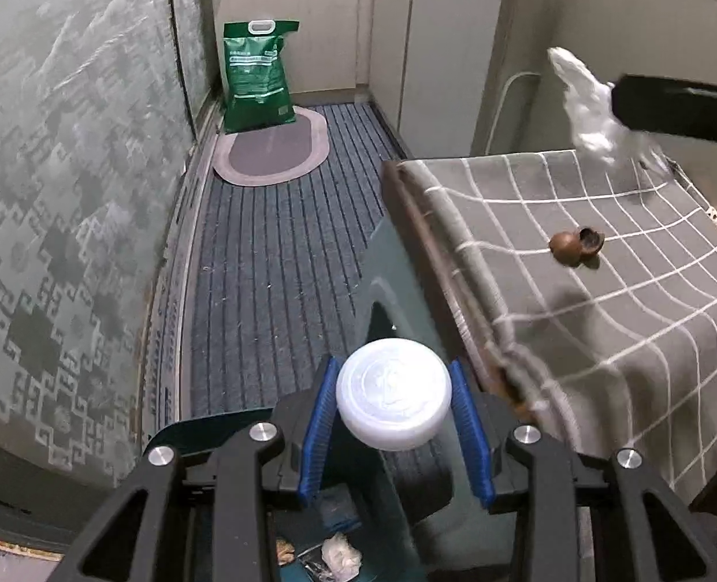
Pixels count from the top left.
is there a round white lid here yep
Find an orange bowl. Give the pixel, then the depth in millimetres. not in the image
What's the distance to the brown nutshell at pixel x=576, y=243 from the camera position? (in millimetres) 174
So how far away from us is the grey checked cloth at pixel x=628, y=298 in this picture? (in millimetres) 159
